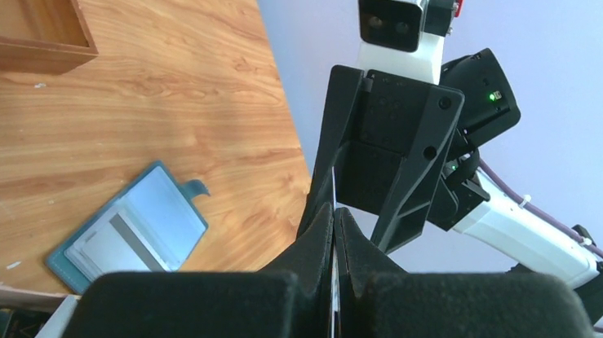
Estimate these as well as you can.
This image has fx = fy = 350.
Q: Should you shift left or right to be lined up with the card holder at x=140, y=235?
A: left
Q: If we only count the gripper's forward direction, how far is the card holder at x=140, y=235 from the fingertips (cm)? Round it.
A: 8
